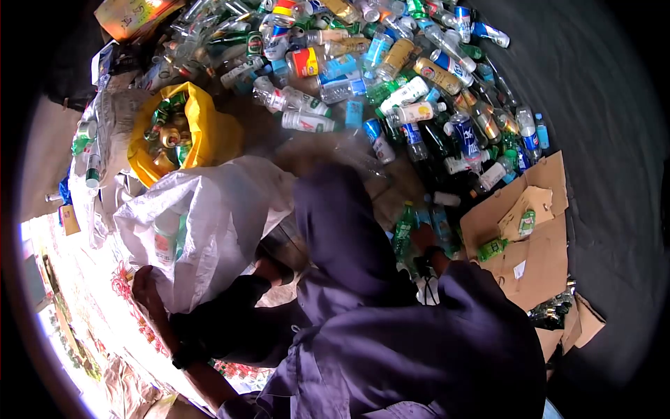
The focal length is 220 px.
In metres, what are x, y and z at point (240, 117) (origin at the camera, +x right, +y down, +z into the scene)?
(-0.407, -0.343, 0.674)

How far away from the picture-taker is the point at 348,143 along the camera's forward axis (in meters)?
0.726

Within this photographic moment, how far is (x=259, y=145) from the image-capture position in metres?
0.710

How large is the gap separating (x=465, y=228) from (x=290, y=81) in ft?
2.783

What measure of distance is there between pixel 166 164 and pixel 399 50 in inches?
33.04

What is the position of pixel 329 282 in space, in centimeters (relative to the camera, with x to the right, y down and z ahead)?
(-4.0, 14.6, 41.7)

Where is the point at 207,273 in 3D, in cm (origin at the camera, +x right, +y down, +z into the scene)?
(-27.3, 12.2, 33.6)

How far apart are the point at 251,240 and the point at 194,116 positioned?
0.410 metres

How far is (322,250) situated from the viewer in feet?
1.164

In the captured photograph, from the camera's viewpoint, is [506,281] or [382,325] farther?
[506,281]

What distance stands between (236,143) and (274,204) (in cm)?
30.5

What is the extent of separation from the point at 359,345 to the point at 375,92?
75.8 centimetres

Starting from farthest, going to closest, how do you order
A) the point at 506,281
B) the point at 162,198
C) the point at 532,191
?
1. the point at 506,281
2. the point at 532,191
3. the point at 162,198

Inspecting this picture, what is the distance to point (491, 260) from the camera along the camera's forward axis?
0.777 m

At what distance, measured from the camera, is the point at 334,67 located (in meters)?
0.595

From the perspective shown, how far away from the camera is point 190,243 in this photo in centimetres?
30.6

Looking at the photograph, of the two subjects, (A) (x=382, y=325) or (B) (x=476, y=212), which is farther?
(B) (x=476, y=212)

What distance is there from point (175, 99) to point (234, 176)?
1.413 feet

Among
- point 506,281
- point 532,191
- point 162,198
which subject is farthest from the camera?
point 506,281

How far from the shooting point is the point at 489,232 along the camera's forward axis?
71.7cm

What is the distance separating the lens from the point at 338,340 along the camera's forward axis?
0.274 metres

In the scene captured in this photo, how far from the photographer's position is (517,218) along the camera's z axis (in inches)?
27.36
